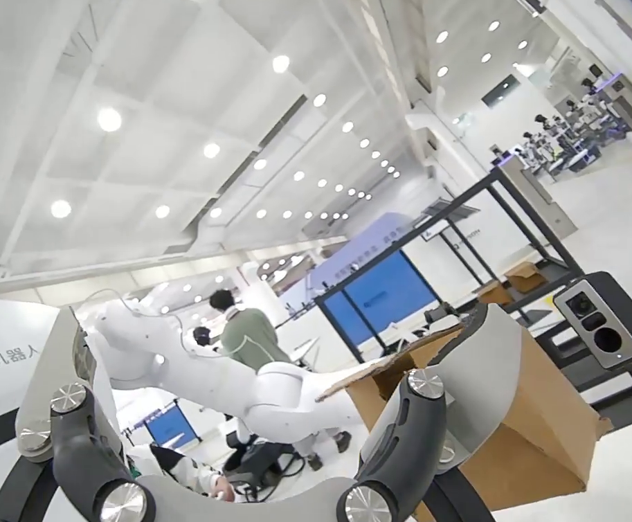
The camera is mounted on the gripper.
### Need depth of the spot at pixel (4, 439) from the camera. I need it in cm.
about 22.4 cm

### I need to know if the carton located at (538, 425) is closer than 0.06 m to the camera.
no

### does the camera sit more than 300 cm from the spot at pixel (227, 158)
yes

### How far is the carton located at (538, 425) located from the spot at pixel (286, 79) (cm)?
about 472.3 cm

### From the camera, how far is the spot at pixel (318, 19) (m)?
about 3.906 m

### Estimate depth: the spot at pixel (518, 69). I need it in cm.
about 547.2 cm

